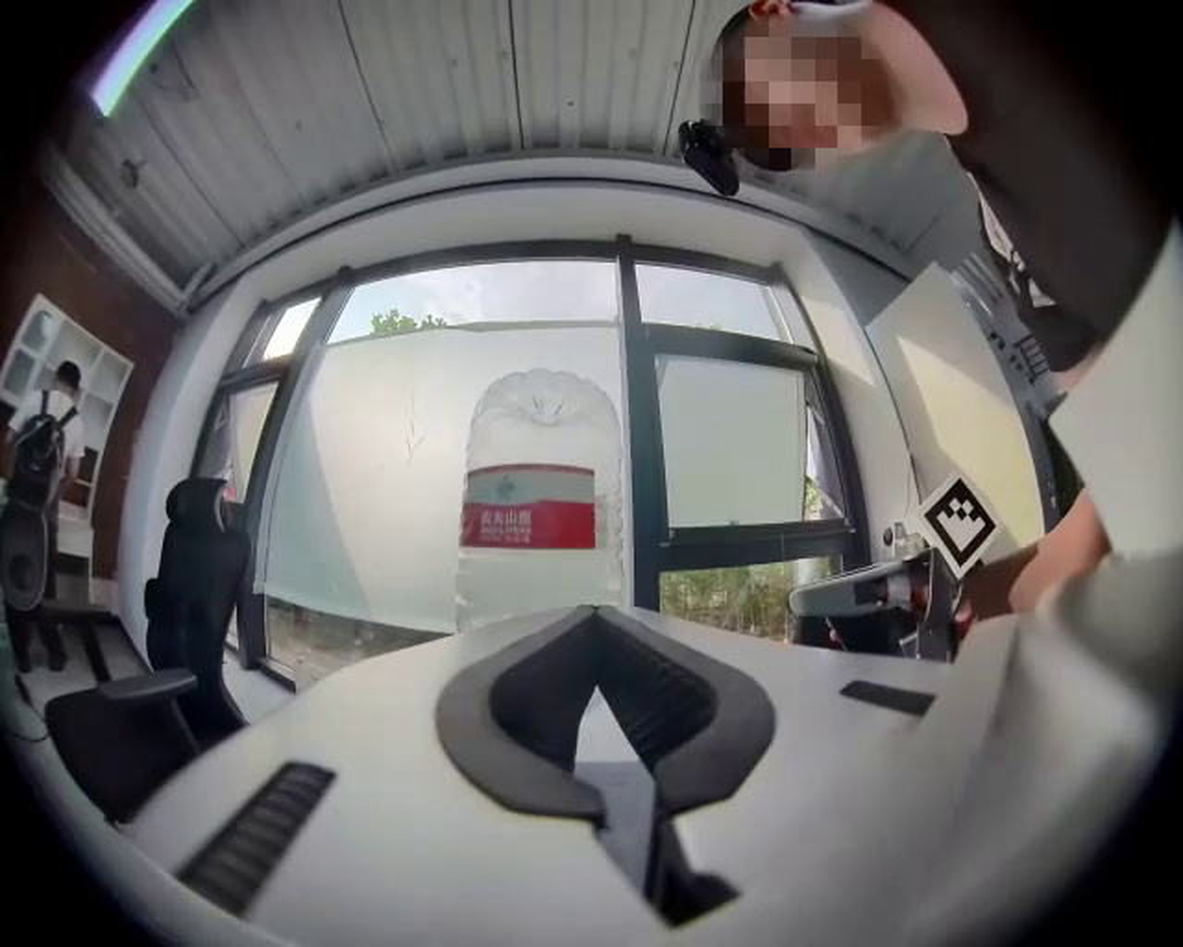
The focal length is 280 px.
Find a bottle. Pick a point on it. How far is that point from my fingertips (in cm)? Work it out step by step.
Where the fingertips would meet: at (609, 600), depth ≈ 11.0 cm
Bottle: at (540, 511), depth ≈ 31.5 cm
Ahead = object depth - fingertip depth = 31.5 - 11.0 = 20.5 cm
Right of the fingertips ≈ -6.5 cm
Down from the fingertips ≈ -0.8 cm
Distance = sqrt(ahead^2 + right^2 + down^2) = sqrt(20.5^2 + (-6.5)^2 + (-0.8)^2) = 21.5 cm
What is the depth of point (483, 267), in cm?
124.0
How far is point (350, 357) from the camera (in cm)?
105.9
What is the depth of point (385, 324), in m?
1.130
